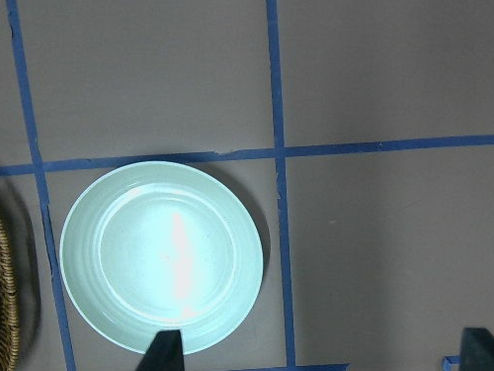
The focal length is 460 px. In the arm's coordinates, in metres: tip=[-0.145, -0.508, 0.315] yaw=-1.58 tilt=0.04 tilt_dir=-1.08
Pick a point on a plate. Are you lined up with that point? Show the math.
Plate: at (162, 248)
Spot straight below the gripper: (294, 210)
Offset right in the picture ≈ -0.135 m
Offset up in the picture ≈ -0.036 m
Picture right, in the arm's axes = (cos(yaw), sin(yaw)) = (cos(-1.58), sin(-1.58)) = (-0.009, -1.000)
Picture up, in the arm's axes = (-sin(yaw), cos(yaw)) = (1.000, -0.009)
Move = offset right × picture right + offset up × picture up = -0.135 × (-0.009, -1.000) + (-0.036) × (1.000, -0.009) = (-0.035, 0.135) m
Goal = tip + move = (-0.145, -0.508) + (-0.035, 0.135) = (-0.180, -0.373) m
Length of the move = √((-0.035)² + 0.135²) = 0.139 m
Lined up (within 0.02 m)? 0.139 ≥ 0.02, so no
